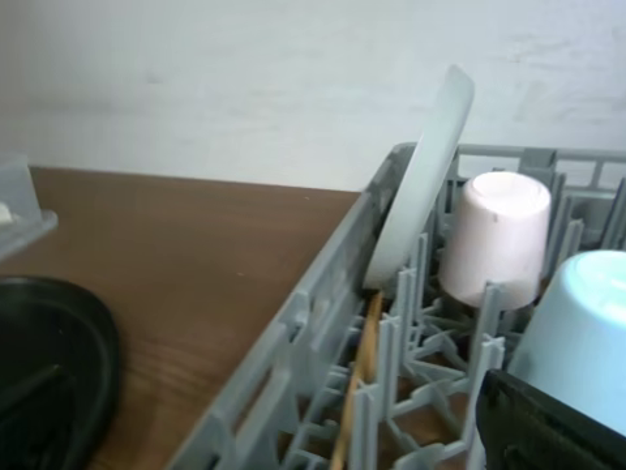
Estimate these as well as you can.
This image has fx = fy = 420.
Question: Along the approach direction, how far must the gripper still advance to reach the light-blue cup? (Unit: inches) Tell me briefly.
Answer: 3.1 in.

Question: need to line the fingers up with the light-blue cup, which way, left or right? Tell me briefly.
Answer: Right.

